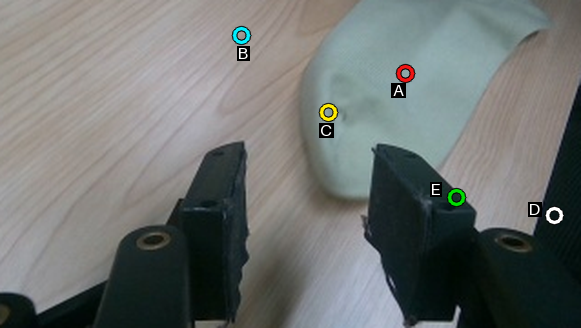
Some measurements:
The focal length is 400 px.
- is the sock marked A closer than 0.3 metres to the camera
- yes
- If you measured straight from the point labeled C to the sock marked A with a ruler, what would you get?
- ~0.05 metres
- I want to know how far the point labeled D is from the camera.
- ~0.20 metres
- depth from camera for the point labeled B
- ~0.17 metres
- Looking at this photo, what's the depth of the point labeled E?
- ~0.08 metres
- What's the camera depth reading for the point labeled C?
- ~0.15 metres
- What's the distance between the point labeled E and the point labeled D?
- ~0.16 metres
